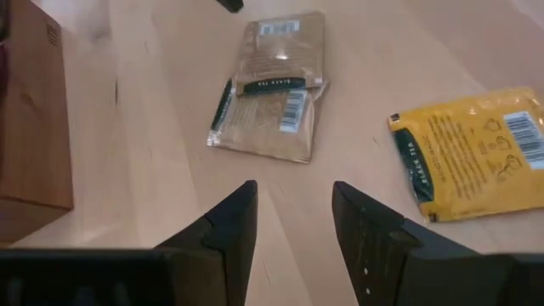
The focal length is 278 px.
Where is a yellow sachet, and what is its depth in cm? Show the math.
Location: (474, 153)
Endpoints: (463, 98), (481, 216)
Size in the image = √((481 - 463)² + (216 - 98)²) = 119 px
Actual size ≈ 6.5 cm
Depth = focal length · actual size / size in the image = 278 · 6.5 / 119 = 15.2 cm
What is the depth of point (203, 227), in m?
0.068
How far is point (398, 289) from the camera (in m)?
0.062
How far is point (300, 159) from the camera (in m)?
0.174
